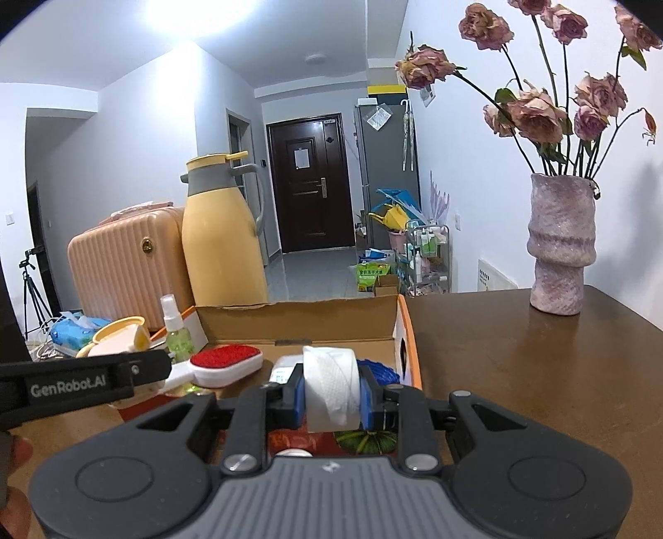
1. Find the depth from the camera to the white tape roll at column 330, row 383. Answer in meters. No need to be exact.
About 0.13 meters.
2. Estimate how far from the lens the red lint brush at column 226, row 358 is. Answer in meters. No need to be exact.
About 0.33 meters from the camera.
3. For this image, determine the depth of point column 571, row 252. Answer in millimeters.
Close to 379 millimeters.
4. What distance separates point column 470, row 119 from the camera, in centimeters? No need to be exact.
120 centimeters, roughly.
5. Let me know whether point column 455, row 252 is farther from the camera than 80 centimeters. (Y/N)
Y
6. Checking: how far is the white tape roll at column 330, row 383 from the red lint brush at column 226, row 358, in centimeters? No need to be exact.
23 centimeters or so.
